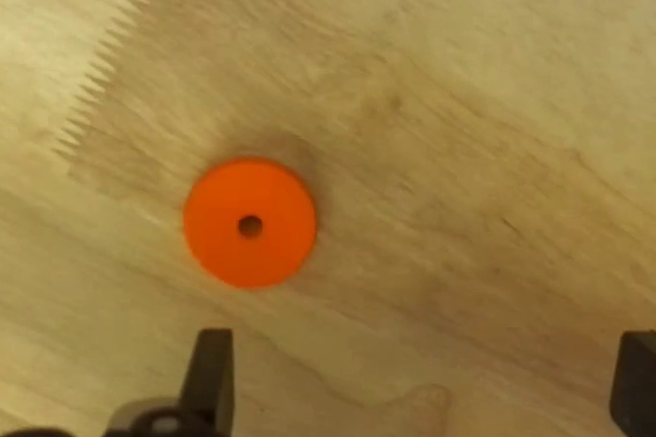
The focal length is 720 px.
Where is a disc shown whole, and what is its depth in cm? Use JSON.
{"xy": [250, 256], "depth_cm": 19.7}
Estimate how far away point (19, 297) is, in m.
0.21
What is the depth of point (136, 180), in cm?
19.7
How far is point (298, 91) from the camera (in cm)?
19.1
